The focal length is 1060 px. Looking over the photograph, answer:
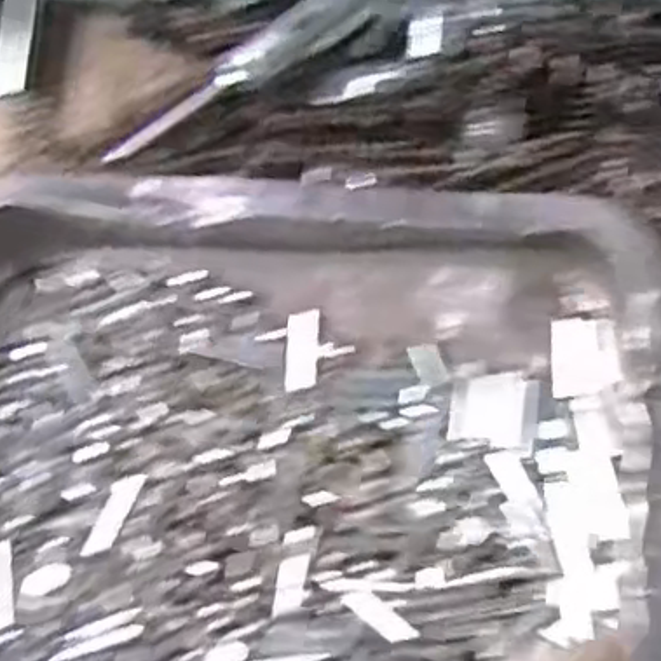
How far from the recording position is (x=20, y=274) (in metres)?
0.39

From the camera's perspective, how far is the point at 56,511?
36.9cm

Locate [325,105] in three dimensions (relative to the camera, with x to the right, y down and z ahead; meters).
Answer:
(-0.002, -0.088, 0.413)

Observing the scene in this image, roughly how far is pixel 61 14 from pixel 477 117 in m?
0.19

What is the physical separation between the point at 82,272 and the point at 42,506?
83mm

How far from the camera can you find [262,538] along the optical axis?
360mm

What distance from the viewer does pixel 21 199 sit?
386 millimetres

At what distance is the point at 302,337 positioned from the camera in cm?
38.2

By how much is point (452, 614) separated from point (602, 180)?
0.17 meters

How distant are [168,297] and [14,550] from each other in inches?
3.87

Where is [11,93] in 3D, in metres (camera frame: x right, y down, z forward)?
(-0.130, -0.097, 0.443)

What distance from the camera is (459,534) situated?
350 mm

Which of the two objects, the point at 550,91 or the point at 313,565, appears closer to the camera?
the point at 313,565

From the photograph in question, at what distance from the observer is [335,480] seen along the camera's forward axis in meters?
0.37

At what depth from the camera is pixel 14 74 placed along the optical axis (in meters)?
0.44

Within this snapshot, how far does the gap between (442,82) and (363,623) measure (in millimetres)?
202

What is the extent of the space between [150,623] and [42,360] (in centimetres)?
9.9

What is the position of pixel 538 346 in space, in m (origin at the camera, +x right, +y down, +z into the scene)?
(0.073, 0.005, 0.369)

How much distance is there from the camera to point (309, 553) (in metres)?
0.36

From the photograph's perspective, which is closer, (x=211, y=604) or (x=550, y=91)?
(x=211, y=604)
